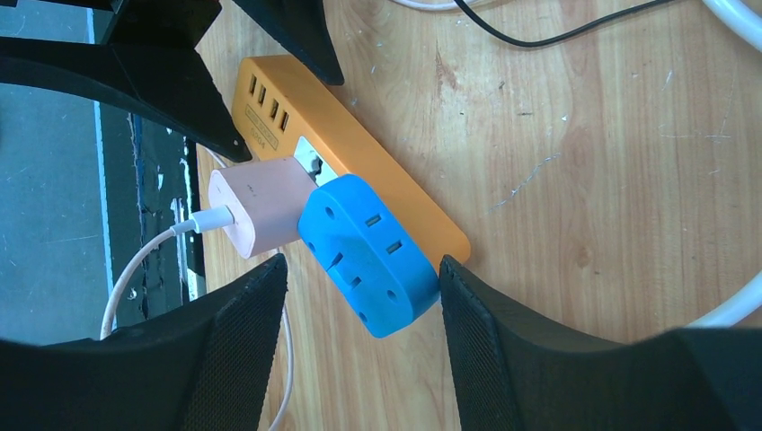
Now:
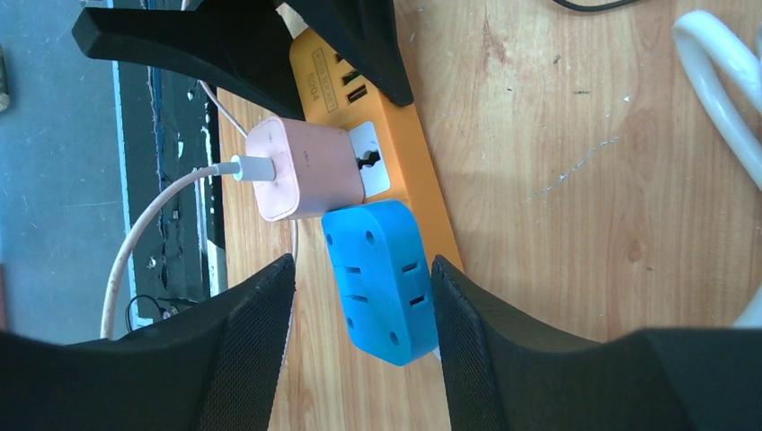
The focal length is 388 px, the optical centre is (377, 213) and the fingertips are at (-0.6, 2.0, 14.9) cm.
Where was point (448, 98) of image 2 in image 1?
[408, 123]
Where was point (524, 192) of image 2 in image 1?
[481, 207]
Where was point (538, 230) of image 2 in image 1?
[496, 242]
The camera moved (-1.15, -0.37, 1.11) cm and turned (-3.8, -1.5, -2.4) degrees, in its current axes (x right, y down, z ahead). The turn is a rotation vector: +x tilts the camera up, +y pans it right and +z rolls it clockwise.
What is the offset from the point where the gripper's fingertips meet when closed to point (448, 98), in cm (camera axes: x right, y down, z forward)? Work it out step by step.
Match in image 1: (408, 123)
Lens distortion: small
Without the rotation = (408, 123) rotated by (3.8, 1.5, 2.4) degrees = (423, 97)
Disparity in x = 423 - 448 = -25 px
Pixels from centre = 423 - 377 = 46 px
Depth = (focal length * move right - pixels from centre * move ahead) / disparity = (388 * (-1.15) - 46 * 1.11) / (-25) = (-446.2 - 51.06) / (-25) = -497.26 / (-25) = 19.9 cm
Right of the camera = (x - centre x) * depth / focal length = (448 - 377) * 19.9 / 388 = 3.6 cm
Down from the camera = (y - centre y) * depth / focal length = (98 - 213) * 19.9 / 388 = -5.9 cm
Offset = (right, down, depth) - fingertips = (3.6, -5.9, 19.9) - (-0.6, 2.0, 14.9) = (4.2, -7.9, 5.0) cm
Between the fingers? no
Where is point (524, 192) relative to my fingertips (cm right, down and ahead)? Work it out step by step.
Match in image 1: (481, 207)
Lens distortion: small
Without the rotation = (481, 207) rotated by (3.8, 1.5, 2.4) degrees = (493, 186)
Disparity in x = 493 - 524 = -31 px
Pixels from centre = 493 - 377 = 116 px
Depth = (focal length * move right - pixels from centre * move ahead) / disparity = (388 * (-1.15) - 116 * 1.11) / (-31) = (-446.2 - 128.76) / (-31) = -574.96 / (-31) = 18.5 cm
Right of the camera = (x - centre x) * depth / focal length = (524 - 377) * 18.5 / 388 = 7.0 cm
Down from the camera = (y - centre y) * depth / focal length = (192 - 213) * 18.5 / 388 = -1.0 cm
Offset = (right, down, depth) - fingertips = (7.0, -1.0, 18.5) - (-0.6, 2.0, 14.9) = (7.6, -3.0, 3.6) cm
Between the fingers? no
